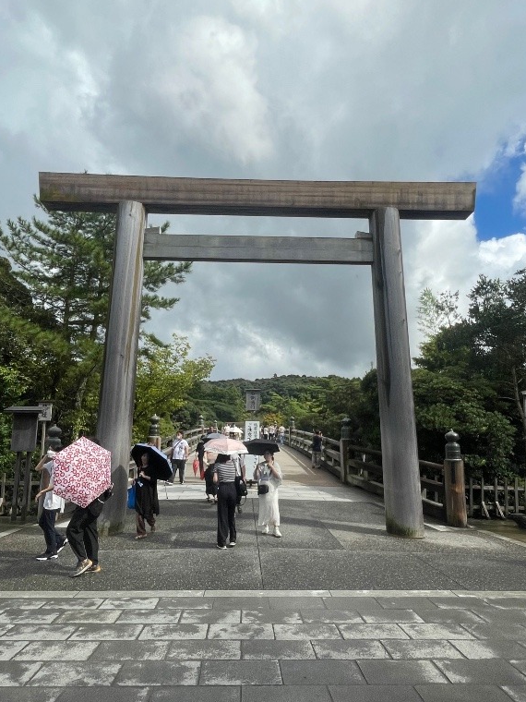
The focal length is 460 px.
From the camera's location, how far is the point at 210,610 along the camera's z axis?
4.21m

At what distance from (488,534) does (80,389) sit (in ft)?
45.4

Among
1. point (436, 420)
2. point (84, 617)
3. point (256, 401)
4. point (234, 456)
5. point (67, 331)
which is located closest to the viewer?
point (84, 617)

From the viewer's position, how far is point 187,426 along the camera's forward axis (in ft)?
140

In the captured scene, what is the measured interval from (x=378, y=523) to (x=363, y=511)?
1.20 metres

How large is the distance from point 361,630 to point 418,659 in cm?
61

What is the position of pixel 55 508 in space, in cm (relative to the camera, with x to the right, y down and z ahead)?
(-269, 204, 588)

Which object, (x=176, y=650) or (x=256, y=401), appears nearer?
(x=176, y=650)

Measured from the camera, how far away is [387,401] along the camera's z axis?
781 cm

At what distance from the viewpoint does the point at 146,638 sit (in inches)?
141

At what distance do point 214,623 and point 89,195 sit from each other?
7.11 metres

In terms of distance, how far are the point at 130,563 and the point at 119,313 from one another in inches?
157

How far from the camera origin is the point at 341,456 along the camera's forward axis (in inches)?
597

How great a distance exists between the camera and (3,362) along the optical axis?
52.1ft

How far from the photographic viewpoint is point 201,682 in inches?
116

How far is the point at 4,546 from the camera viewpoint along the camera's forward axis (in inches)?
259

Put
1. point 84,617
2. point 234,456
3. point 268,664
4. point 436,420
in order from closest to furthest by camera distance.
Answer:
point 268,664 → point 84,617 → point 234,456 → point 436,420

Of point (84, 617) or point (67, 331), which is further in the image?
point (67, 331)

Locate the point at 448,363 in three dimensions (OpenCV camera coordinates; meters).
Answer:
(6.41, 0.44, 16.22)

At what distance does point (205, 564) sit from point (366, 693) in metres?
3.17

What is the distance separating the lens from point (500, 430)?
11.4 m

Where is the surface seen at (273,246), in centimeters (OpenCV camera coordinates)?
(18, -185, 829)

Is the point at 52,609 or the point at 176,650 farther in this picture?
the point at 52,609
